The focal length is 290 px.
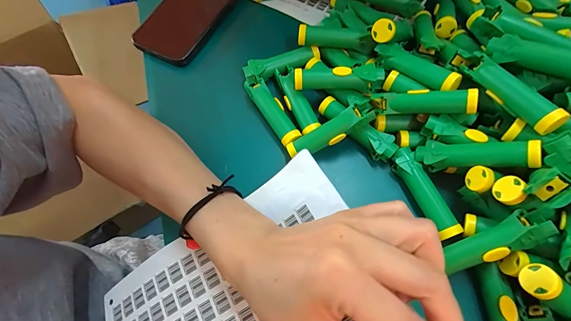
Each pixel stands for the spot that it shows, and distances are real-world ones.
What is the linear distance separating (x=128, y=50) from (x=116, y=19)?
0.313ft

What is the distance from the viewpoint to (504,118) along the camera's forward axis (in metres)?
0.24

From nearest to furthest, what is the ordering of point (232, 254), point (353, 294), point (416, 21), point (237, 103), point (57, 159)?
point (353, 294) → point (232, 254) → point (57, 159) → point (416, 21) → point (237, 103)

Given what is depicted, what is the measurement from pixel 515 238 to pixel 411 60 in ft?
0.54

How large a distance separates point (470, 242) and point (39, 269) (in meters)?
0.35

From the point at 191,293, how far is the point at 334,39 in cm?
26.6

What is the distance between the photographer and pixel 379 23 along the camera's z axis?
25.9 centimetres

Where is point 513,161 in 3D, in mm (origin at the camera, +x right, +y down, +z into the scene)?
(163, 0, 211)

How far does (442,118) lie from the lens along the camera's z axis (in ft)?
0.81

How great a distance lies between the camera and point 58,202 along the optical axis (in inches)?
21.61

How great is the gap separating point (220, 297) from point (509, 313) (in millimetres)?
206

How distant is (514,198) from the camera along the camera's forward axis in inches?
7.77

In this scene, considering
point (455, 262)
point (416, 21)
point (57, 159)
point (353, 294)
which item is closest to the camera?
point (353, 294)

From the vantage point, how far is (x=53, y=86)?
23.8 cm

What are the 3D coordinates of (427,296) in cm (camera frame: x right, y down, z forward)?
(6.9, 6.6, 14.4)

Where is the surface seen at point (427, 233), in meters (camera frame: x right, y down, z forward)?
(0.074, 0.038, 0.155)

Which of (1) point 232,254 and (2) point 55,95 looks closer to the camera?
(1) point 232,254

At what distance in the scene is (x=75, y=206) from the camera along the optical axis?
0.56m

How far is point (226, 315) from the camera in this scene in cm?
22.3

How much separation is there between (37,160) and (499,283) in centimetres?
35.3

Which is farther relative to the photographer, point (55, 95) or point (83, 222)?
point (83, 222)

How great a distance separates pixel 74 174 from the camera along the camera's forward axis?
0.27 meters
